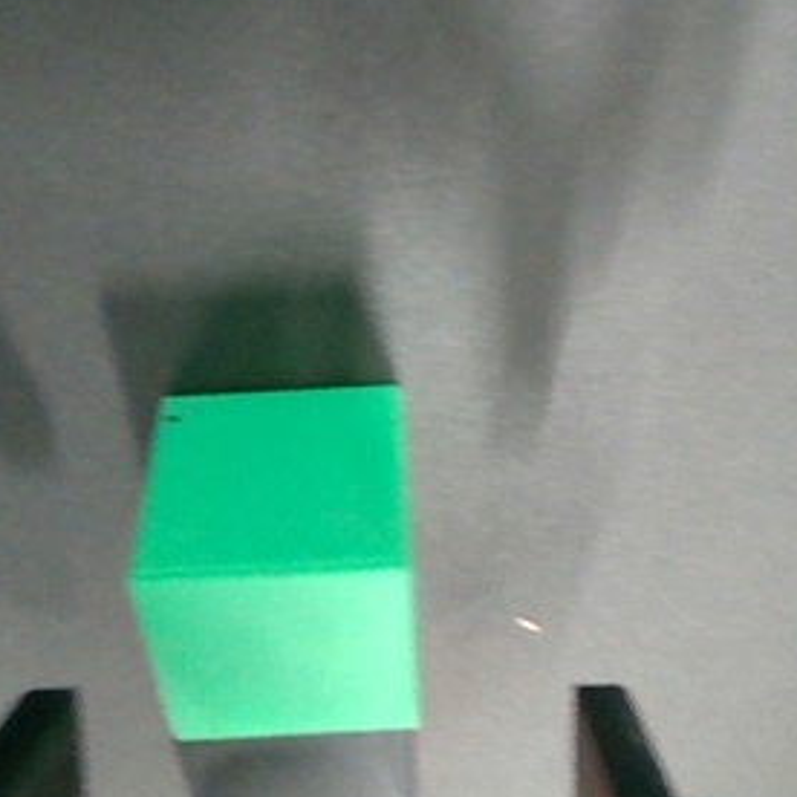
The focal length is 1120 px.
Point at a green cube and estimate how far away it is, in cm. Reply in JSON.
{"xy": [269, 555], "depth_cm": 13.5}
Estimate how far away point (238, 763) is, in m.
0.161
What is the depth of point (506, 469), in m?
0.178
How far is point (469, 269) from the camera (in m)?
0.153
